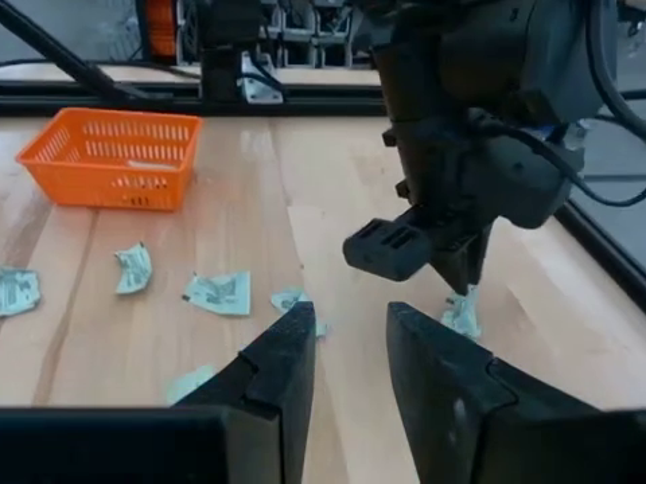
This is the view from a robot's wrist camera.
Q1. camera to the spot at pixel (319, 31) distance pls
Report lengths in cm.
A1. 204.5 centimeters

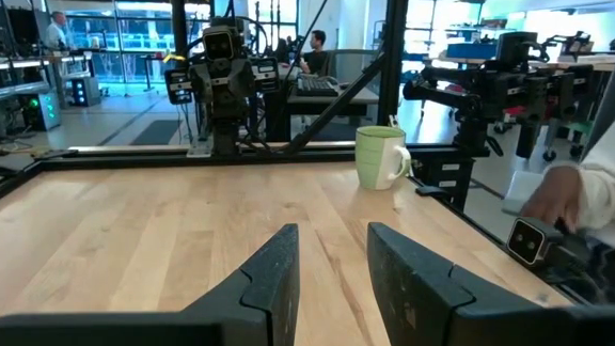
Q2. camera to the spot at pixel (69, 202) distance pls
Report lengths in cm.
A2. 56.3 centimeters

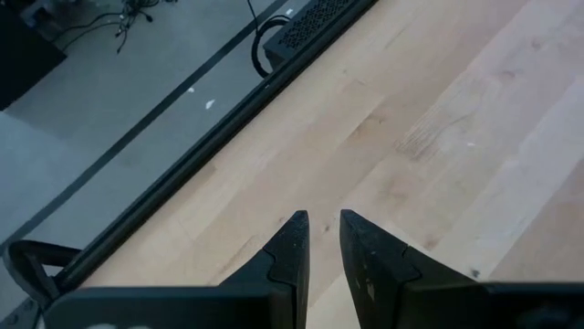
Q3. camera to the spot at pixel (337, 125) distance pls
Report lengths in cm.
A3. 35.4 centimeters

